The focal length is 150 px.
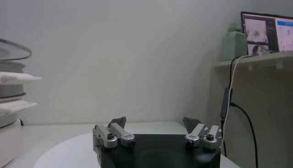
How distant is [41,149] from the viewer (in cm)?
40.2

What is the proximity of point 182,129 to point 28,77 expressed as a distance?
0.522 meters

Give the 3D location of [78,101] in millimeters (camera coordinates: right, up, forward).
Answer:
(-293, -72, 632)

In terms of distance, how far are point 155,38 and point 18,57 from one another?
560 millimetres

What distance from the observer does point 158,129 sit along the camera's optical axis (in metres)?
0.592

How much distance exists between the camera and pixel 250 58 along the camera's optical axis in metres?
0.575

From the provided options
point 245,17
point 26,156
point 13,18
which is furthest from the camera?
point 245,17

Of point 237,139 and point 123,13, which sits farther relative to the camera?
point 237,139

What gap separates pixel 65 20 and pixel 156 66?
16.91 inches

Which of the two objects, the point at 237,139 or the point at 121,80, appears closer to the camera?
the point at 121,80

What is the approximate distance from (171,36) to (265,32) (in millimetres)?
515

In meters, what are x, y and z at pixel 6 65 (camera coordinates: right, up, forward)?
(-0.282, 0.039, 0.295)

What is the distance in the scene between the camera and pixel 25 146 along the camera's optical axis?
41.5 cm

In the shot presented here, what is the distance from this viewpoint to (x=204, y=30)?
0.752 m

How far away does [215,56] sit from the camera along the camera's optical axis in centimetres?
77.6

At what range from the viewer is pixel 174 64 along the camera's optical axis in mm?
726

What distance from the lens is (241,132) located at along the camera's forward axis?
83.2cm
